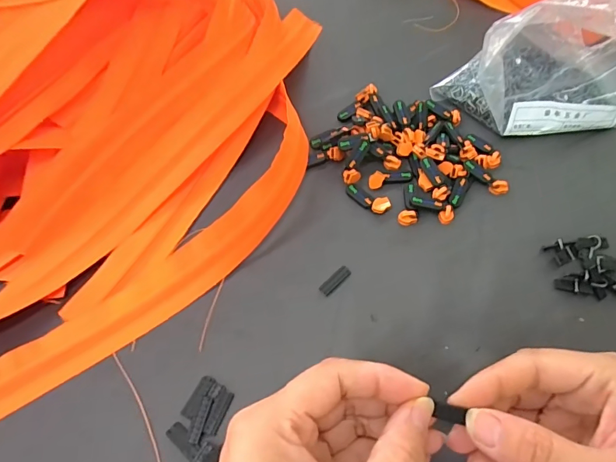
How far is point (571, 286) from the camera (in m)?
0.287
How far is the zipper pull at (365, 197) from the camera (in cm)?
31.2
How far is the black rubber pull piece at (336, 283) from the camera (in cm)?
28.5
